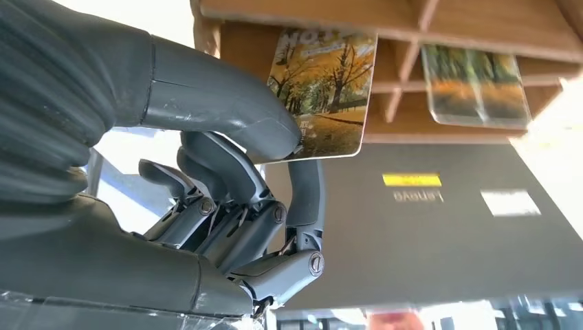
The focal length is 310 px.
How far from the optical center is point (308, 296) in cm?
28.9

